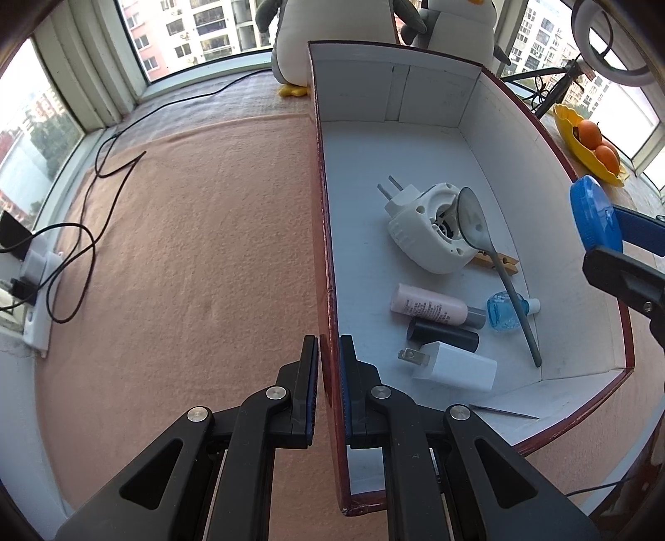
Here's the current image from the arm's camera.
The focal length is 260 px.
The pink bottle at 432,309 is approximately 19mm in width.
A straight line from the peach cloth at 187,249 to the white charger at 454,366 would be 222mm long.
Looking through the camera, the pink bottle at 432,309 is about 160mm away.
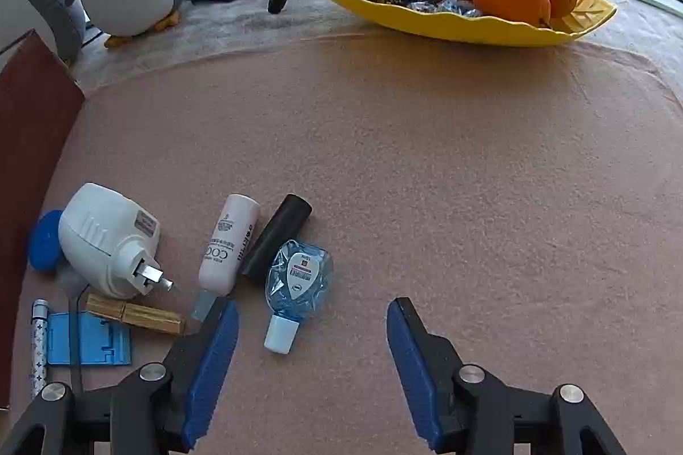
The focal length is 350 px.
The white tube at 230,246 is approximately 20mm in width.
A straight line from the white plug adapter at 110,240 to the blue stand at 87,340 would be 79mm long.
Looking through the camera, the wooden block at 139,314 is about 171mm away.
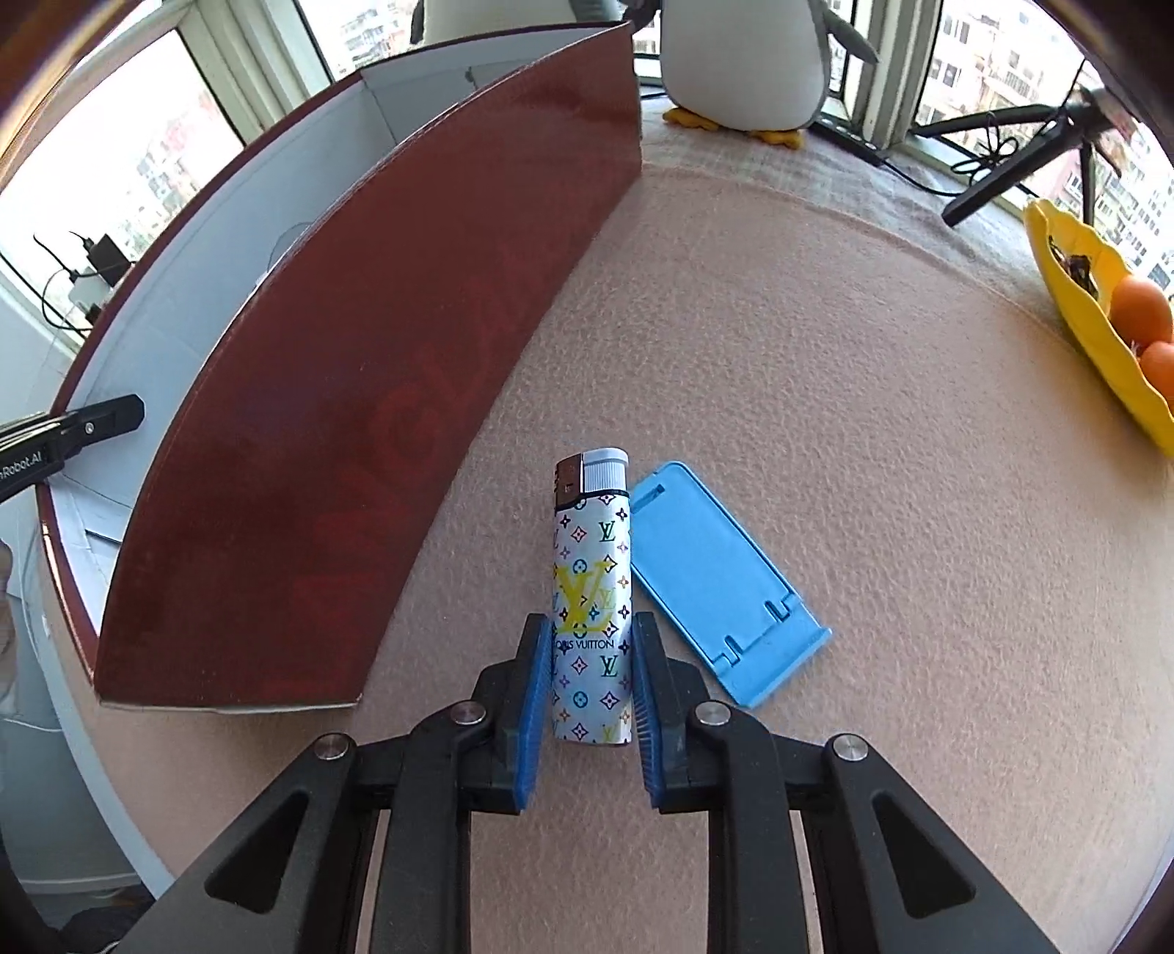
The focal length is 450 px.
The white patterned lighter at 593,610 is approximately 21mm in width.
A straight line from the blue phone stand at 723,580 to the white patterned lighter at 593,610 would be 45mm long.
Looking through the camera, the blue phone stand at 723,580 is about 135mm away.
